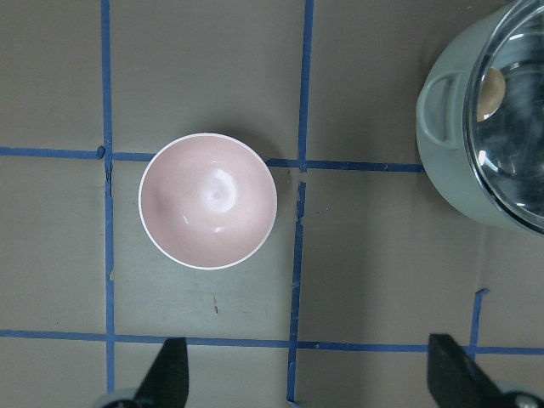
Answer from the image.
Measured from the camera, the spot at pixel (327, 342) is 0.52 meters away.
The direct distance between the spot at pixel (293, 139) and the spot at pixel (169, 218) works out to 0.18 meters.
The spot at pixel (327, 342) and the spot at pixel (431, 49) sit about 0.39 meters from each other.
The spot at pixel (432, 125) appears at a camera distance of 0.38 meters.
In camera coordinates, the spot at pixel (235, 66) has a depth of 0.47 meters.
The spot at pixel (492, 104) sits 0.41 meters from the camera.
